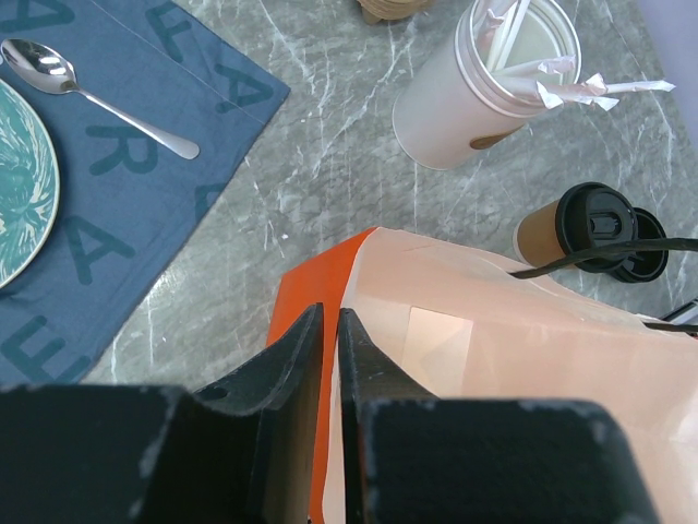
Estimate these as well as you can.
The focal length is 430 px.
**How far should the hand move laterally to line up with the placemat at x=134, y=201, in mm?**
It's 186 mm to the left.

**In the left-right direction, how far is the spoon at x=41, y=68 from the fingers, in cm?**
It's 25.6 cm to the left.

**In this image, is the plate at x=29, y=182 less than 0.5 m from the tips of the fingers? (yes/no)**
yes

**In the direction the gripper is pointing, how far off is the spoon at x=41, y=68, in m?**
Roughly 0.270 m ahead of the tips.

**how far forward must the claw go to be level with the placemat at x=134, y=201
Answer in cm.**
Approximately 19.9 cm.

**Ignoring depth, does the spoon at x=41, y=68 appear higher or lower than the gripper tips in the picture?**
In the picture, the spoon at x=41, y=68 appears higher than the gripper tips.

